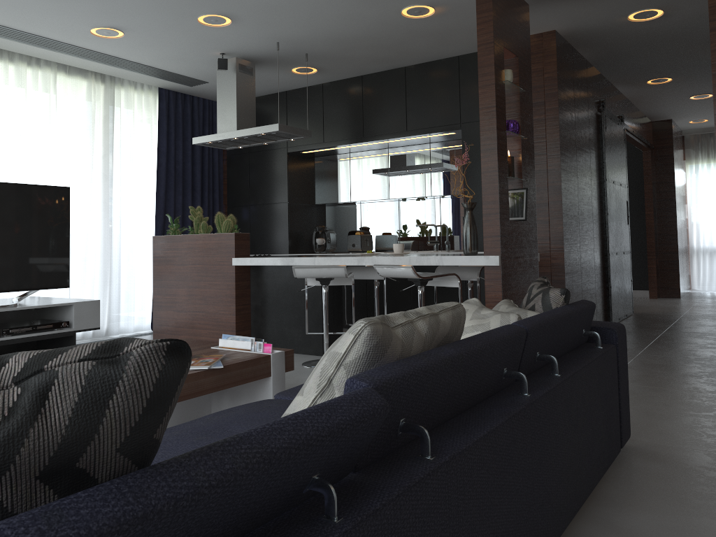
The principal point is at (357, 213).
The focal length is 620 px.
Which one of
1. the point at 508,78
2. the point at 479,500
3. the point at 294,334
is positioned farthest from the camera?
the point at 294,334

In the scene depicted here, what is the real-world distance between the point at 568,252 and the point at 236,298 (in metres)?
2.71

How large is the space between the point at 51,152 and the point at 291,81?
2.38m

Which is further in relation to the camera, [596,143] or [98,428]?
[596,143]

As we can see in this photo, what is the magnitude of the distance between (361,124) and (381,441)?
5.24 m

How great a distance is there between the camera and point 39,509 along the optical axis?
569 mm

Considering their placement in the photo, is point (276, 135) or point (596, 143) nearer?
point (276, 135)

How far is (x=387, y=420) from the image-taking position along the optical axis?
1.13 metres

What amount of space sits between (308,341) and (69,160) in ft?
9.49

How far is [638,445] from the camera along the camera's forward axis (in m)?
2.52

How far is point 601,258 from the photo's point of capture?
598cm

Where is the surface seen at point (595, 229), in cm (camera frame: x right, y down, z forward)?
(224, 15, 582)

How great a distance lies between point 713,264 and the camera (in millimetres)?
9610

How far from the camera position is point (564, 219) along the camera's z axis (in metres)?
4.97

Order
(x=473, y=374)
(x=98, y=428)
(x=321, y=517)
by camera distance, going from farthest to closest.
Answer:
(x=473, y=374)
(x=321, y=517)
(x=98, y=428)

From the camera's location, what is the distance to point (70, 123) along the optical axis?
578 centimetres

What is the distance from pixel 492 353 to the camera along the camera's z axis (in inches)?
59.9

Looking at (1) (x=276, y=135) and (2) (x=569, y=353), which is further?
(1) (x=276, y=135)

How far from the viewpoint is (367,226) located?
692 centimetres

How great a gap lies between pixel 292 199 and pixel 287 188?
141 millimetres

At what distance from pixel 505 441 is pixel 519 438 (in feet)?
0.28

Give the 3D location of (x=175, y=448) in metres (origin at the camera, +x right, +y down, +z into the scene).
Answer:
(-0.48, 0.62, 1.63)

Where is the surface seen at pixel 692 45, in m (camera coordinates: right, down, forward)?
(2.97, -1.49, 5.48)
